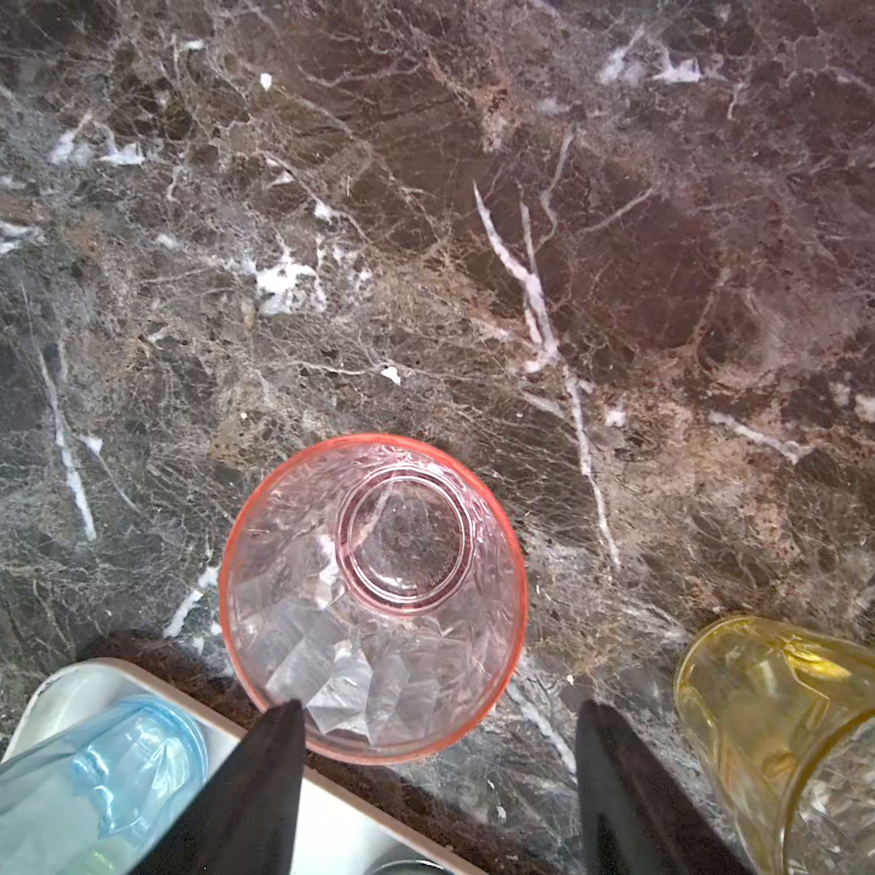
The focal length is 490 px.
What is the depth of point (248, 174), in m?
0.22
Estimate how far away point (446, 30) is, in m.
0.22
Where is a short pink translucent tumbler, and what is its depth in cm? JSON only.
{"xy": [371, 581], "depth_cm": 22.3}
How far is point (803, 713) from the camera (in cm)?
14.1
